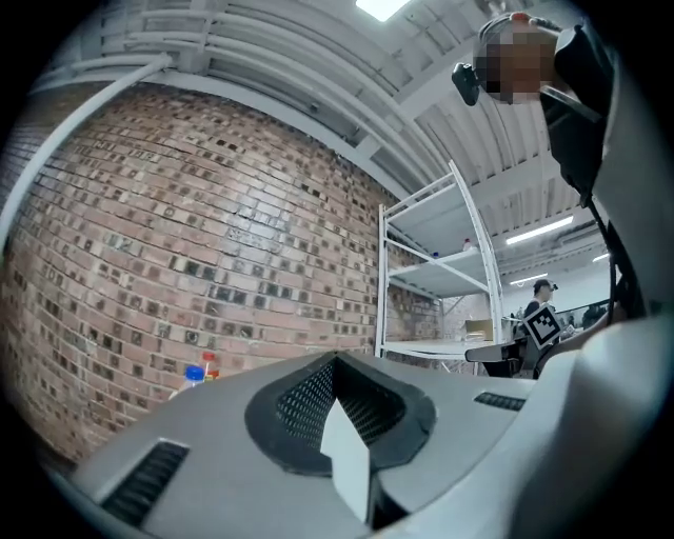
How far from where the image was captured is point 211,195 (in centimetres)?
55.5

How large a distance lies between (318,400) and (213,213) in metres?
0.761

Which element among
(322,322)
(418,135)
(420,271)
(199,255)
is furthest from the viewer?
(418,135)

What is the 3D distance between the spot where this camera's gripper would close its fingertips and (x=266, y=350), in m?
0.598

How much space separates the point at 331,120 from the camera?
1361 millimetres

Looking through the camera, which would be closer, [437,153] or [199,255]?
[199,255]

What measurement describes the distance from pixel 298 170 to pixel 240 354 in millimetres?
993

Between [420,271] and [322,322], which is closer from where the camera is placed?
[322,322]

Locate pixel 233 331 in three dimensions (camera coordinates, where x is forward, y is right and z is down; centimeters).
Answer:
(50.8, -38.8, 23.9)

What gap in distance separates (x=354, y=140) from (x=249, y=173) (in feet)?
4.672

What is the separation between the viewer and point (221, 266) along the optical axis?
0.537 m

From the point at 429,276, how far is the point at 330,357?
998 millimetres

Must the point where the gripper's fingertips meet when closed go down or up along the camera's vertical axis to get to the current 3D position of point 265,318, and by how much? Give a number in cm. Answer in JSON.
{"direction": "down", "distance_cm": 15.3}

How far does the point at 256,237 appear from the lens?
0.642m

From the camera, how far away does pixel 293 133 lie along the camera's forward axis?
90.8cm

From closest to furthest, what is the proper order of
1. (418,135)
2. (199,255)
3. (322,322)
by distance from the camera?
(199,255)
(322,322)
(418,135)

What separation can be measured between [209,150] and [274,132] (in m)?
0.455

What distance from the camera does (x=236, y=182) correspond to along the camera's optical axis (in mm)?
631

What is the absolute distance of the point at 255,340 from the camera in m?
0.544

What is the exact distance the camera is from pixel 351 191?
1081 mm

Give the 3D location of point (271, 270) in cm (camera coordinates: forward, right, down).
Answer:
(64.8, -28.2, 1.2)

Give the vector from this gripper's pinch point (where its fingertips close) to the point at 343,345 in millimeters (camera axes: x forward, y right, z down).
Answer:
(645, 25, 346)

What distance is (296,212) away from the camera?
2.575 feet

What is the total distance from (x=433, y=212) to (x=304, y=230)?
2.808 ft

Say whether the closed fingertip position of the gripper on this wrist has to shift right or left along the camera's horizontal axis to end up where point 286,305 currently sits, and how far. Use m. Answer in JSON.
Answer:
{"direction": "left", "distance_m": 0.223}

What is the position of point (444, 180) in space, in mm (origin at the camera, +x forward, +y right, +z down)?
(748, 622, -502)
